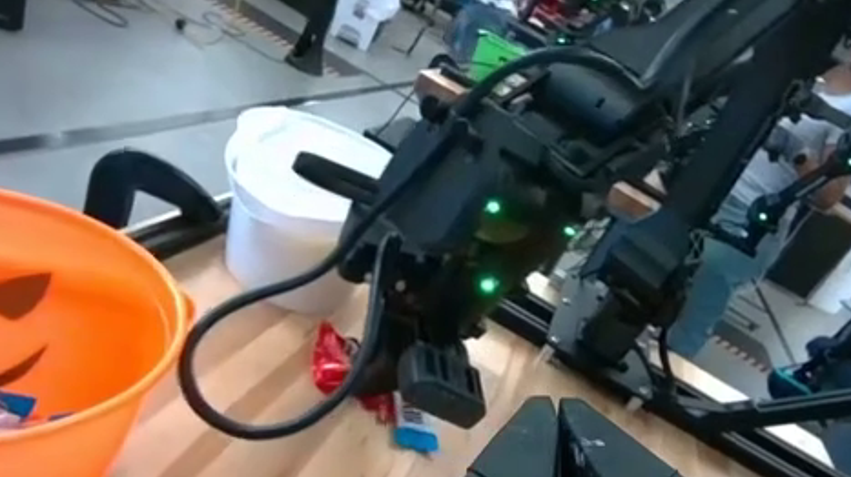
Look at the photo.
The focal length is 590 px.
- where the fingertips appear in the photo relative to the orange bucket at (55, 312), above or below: below
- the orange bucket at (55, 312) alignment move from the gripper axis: left by 9.0in, down by 1.4in
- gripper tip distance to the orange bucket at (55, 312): 11.3in
